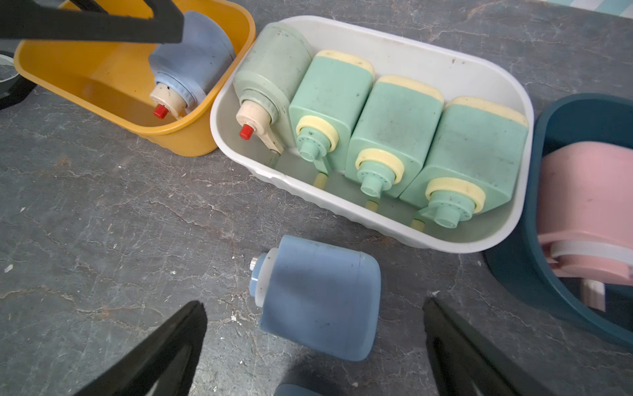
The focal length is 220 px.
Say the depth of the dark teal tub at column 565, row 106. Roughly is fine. 18 centimeters
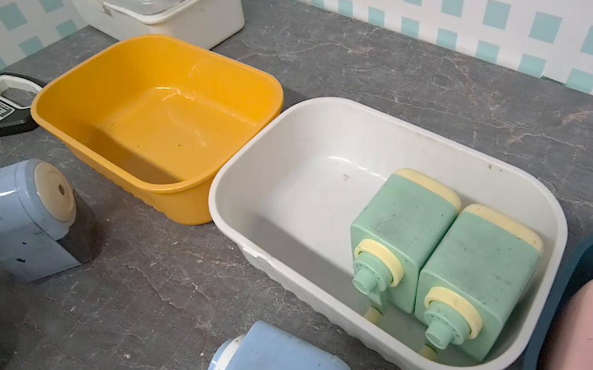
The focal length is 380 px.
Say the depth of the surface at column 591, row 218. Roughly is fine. 31 centimeters
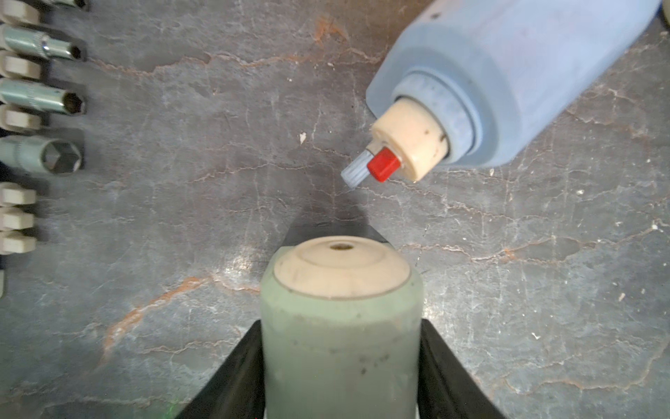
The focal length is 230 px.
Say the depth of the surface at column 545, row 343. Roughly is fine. 18 centimeters
